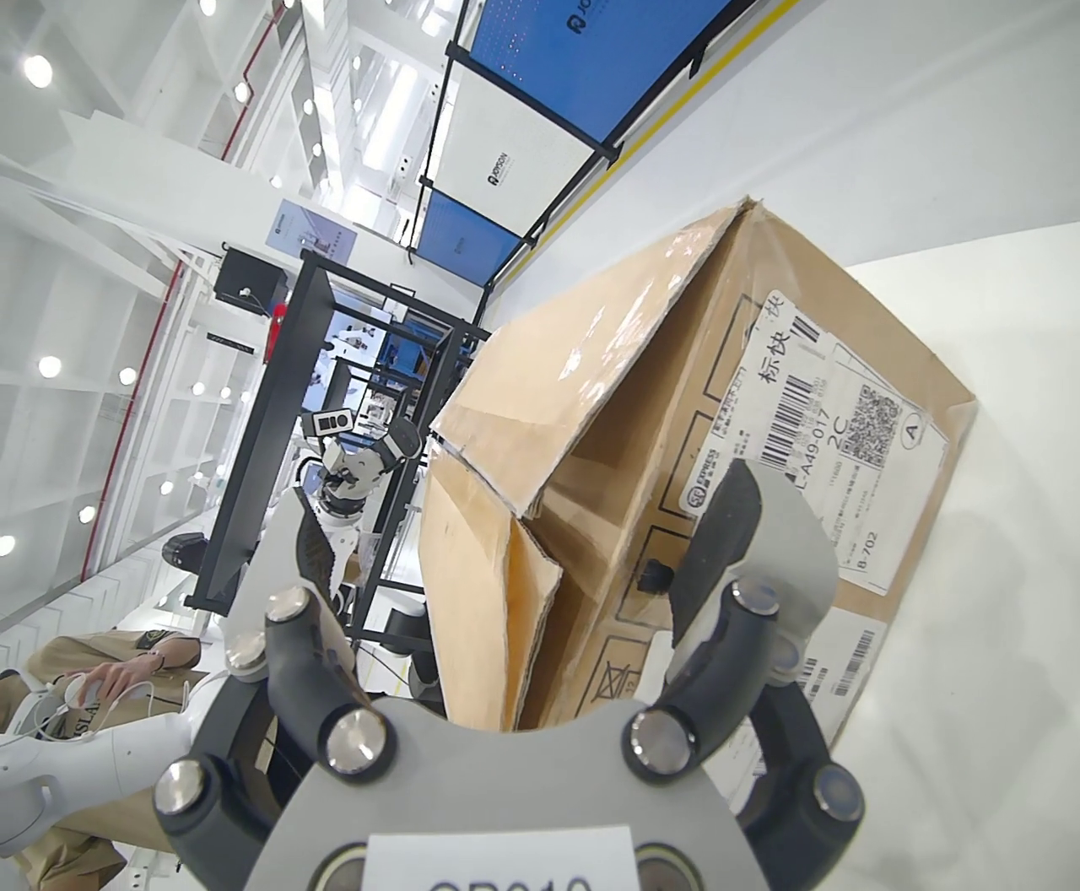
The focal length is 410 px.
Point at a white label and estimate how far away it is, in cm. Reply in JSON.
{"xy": [568, 858], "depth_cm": 5.0}
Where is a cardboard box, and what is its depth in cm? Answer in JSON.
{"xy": [721, 363], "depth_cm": 13.4}
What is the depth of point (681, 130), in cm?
187.5
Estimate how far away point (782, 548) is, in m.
0.079
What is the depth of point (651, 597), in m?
0.139
